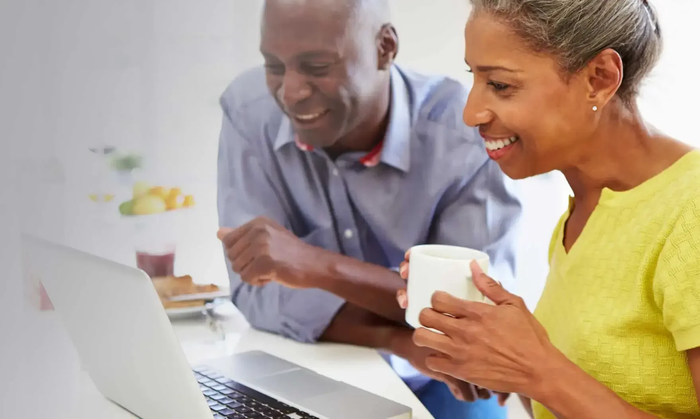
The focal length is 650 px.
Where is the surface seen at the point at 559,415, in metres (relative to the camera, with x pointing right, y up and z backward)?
(0.25, -0.25, -0.79)

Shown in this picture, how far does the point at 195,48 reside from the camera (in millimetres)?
1115

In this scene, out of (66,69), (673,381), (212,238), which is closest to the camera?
(673,381)

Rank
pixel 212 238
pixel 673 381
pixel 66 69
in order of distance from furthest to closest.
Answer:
pixel 212 238 > pixel 66 69 > pixel 673 381

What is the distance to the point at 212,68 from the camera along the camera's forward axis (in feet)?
3.74

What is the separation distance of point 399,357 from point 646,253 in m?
0.58

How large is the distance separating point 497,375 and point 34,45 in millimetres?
805

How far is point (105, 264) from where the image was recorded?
70 cm

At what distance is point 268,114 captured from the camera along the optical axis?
120 cm

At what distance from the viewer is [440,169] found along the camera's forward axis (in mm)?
1232

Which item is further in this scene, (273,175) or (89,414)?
(273,175)

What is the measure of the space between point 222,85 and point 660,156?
720mm

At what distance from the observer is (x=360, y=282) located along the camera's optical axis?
1.25 m

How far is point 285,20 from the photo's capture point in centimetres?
112

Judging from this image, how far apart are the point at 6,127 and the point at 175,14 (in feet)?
1.10

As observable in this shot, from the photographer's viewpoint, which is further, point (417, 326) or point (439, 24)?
point (439, 24)

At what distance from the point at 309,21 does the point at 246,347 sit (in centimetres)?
62

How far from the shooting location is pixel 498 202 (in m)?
1.24

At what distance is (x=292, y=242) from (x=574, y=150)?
55 centimetres

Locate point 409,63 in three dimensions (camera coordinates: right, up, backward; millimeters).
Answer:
(113, 275, -1222)

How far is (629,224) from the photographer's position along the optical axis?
873mm

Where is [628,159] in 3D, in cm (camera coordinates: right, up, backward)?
(39, 7, -92)

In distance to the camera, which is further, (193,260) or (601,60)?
(193,260)
